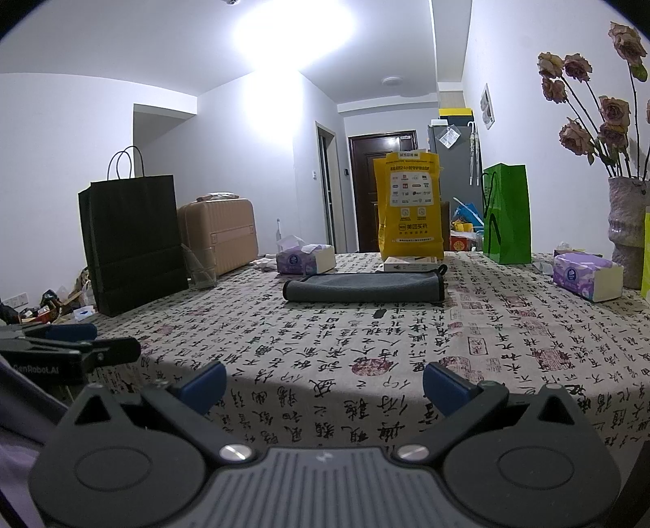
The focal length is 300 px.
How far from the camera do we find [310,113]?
11.261ft

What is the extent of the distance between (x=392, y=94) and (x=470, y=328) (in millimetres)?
4857

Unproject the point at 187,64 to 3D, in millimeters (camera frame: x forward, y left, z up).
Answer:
(2285, 1486, 2444)

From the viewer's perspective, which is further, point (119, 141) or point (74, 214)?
point (119, 141)

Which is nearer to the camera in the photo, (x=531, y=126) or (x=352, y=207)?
(x=531, y=126)

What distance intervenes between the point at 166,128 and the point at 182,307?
403.2 centimetres

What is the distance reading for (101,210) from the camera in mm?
534

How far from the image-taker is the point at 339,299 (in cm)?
53.4

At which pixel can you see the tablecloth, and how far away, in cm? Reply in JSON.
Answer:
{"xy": [528, 345], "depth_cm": 30.0}

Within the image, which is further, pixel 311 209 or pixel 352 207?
pixel 352 207

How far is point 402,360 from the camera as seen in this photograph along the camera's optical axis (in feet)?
1.049

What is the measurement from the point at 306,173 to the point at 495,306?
3278 mm

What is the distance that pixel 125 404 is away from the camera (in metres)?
0.069

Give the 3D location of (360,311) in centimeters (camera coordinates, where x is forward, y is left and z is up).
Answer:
(48.4, -5.4, -2.9)

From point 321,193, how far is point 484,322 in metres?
3.651

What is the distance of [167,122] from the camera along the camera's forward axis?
314.2cm

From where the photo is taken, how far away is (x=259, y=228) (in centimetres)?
332.8

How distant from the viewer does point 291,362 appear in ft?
1.130
